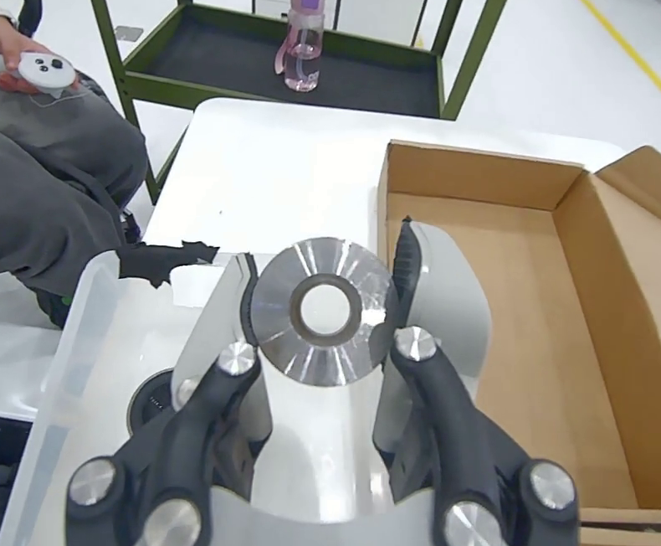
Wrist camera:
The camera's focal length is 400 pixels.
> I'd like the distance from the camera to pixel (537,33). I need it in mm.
2112 mm from the camera.
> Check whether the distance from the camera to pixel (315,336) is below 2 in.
no
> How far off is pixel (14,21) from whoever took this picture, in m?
Looks like 0.573 m.
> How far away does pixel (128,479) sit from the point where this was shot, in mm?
About 74 mm.
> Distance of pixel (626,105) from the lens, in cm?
Close to 177.6 cm.
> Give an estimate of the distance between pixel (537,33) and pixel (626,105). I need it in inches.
Somewhere around 27.2 in.
